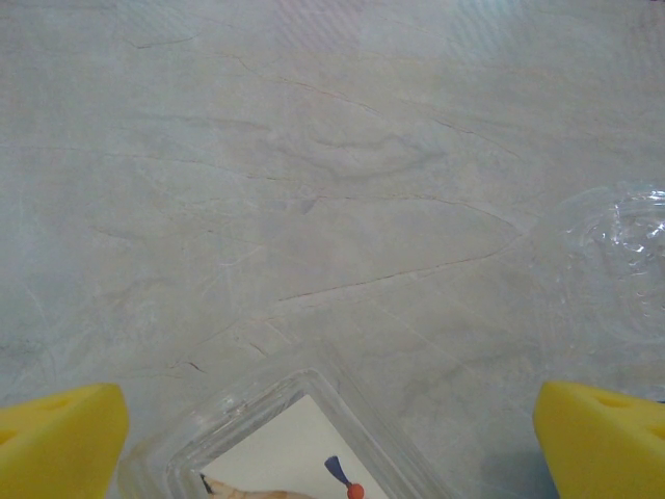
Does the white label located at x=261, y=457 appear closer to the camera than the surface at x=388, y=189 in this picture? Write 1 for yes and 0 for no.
1
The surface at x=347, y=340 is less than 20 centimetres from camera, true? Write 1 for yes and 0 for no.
1
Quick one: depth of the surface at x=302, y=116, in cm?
The camera is 23.5 centimetres from the surface at x=302, y=116.
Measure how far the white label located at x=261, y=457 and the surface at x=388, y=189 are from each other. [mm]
Roughly 152 millimetres in a straight line.
